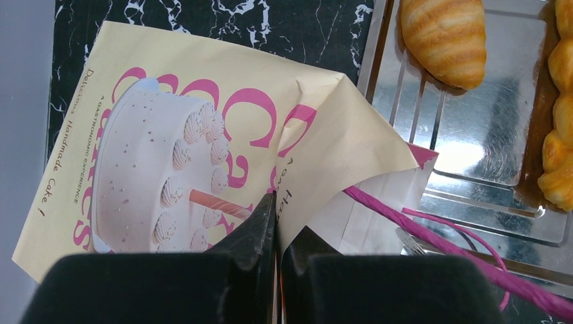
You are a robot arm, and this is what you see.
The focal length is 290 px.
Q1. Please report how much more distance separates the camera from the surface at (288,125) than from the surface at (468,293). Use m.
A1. 0.115

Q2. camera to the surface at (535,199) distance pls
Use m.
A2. 0.269

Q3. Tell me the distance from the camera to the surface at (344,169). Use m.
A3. 0.104

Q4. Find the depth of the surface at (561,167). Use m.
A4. 0.251

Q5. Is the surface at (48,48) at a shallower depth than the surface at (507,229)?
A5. Nope.

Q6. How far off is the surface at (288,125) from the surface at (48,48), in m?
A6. 0.396

